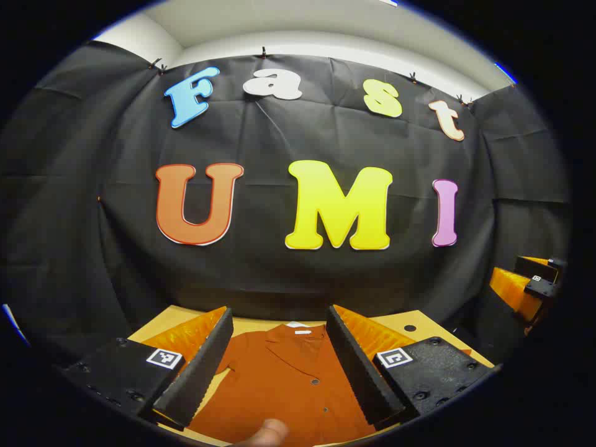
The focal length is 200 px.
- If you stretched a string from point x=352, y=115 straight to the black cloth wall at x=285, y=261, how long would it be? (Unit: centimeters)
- approx. 60.6 cm
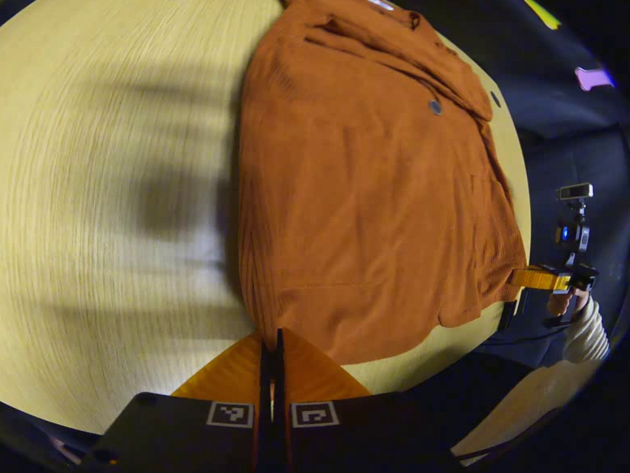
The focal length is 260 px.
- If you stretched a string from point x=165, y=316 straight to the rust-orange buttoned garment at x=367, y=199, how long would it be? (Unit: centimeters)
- approx. 19.8 cm
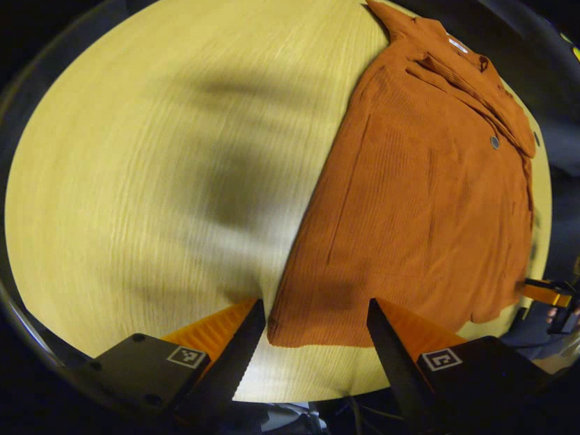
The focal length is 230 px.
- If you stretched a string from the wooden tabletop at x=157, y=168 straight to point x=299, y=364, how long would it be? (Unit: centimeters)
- approx. 24.1 cm
